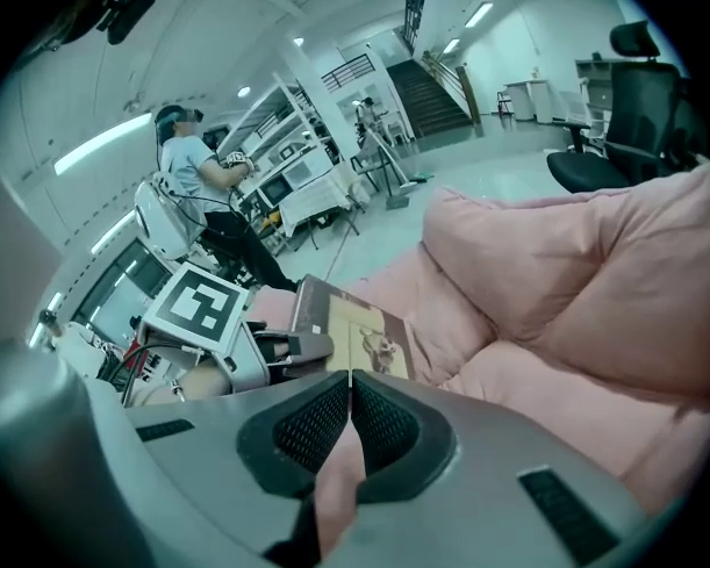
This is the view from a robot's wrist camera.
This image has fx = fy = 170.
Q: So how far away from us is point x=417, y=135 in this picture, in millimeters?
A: approximately 3078 mm
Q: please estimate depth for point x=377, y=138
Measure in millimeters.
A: approximately 1692 mm
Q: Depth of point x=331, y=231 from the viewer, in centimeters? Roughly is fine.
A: approximately 213 cm
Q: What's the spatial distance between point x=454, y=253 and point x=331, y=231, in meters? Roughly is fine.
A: approximately 1.96 m
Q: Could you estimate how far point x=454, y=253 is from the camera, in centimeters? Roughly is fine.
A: approximately 32 cm
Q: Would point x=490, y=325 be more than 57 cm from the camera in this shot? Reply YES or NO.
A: NO
